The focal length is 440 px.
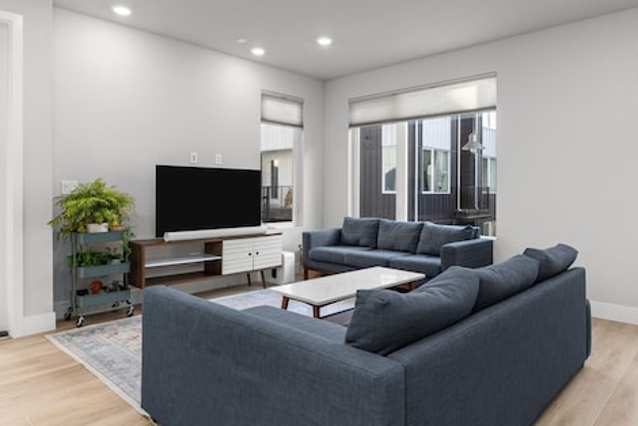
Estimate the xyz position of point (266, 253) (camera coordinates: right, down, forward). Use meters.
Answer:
(-0.58, 0.44, 5.03)

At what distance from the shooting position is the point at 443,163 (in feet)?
20.4

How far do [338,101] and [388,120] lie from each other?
91 cm

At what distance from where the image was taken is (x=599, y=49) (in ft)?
12.3

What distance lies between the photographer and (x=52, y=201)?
12.3 ft

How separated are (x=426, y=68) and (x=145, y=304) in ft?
13.7

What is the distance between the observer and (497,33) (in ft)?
13.9

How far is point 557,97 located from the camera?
159 inches

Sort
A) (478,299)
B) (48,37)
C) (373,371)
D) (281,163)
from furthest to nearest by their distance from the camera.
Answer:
1. (281,163)
2. (48,37)
3. (478,299)
4. (373,371)

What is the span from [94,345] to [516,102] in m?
4.25

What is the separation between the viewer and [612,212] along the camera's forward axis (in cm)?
374

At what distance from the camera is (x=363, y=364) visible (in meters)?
1.28

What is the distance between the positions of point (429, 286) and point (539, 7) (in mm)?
3116

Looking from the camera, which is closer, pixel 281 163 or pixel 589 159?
pixel 589 159

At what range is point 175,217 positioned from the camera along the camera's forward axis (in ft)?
14.6

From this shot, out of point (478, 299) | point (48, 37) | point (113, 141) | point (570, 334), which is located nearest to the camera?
point (478, 299)

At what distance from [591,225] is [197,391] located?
3616 mm

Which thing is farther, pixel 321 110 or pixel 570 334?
pixel 321 110

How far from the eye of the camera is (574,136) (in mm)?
3940

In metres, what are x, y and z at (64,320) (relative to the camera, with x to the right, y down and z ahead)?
(-2.16, 0.91, 3.95)

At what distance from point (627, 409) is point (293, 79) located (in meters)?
4.93

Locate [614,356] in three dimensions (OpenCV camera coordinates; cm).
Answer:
(201, 97, 296)

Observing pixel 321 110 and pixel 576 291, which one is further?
pixel 321 110
